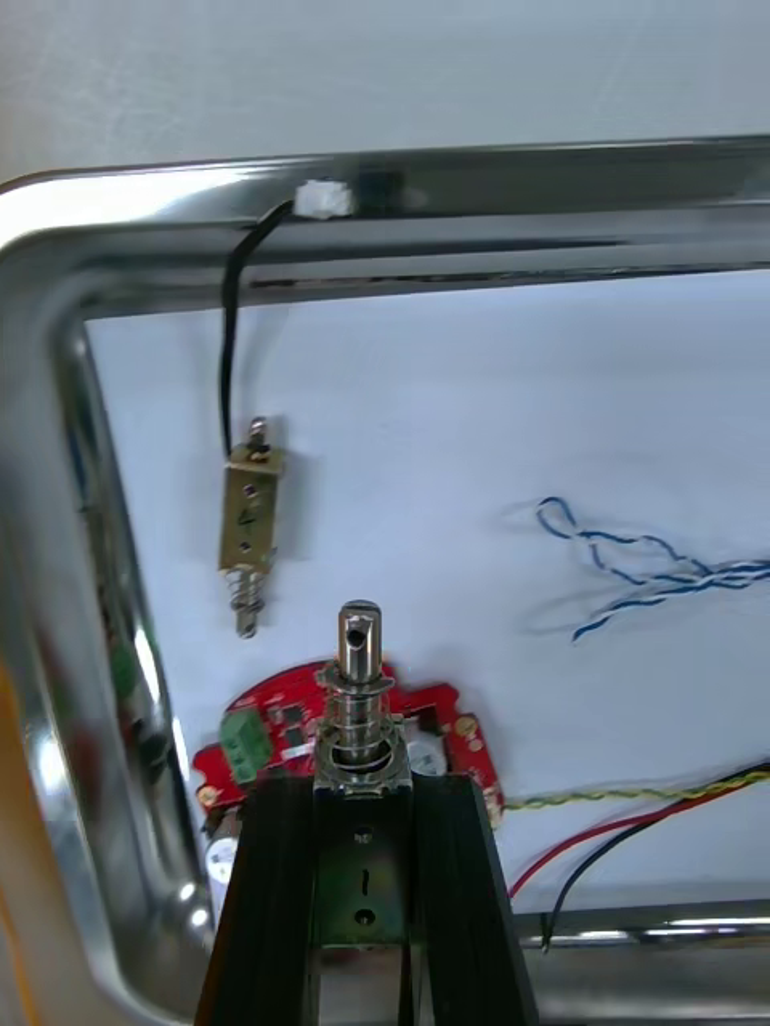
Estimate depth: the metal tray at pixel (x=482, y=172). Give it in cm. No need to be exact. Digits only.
12
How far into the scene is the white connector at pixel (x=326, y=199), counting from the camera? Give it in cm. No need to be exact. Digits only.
12
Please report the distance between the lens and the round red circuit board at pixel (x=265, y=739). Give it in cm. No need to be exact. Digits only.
19
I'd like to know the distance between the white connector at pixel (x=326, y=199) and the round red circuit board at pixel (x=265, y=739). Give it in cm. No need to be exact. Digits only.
15
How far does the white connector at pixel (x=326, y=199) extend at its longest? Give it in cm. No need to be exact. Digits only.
1
